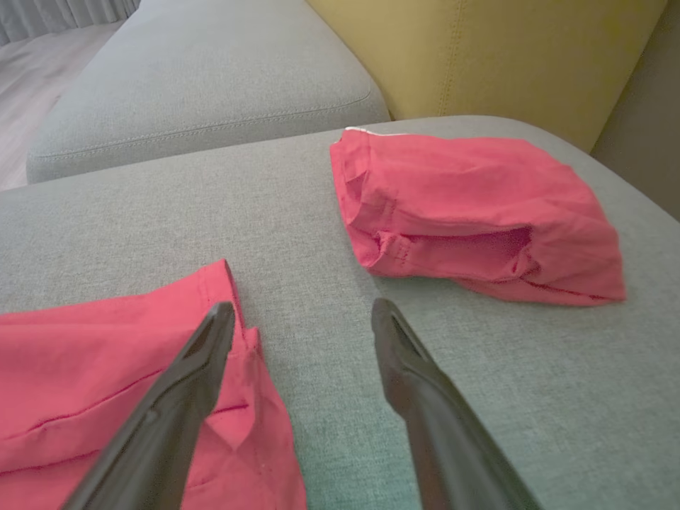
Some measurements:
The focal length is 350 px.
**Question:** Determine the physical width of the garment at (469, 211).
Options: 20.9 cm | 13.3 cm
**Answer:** 13.3 cm

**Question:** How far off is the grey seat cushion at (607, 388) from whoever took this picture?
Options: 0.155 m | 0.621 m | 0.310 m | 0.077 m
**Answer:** 0.155 m

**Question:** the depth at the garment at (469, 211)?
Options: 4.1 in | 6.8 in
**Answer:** 6.8 in

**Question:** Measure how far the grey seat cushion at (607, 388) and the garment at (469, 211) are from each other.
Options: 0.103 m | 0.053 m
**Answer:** 0.103 m

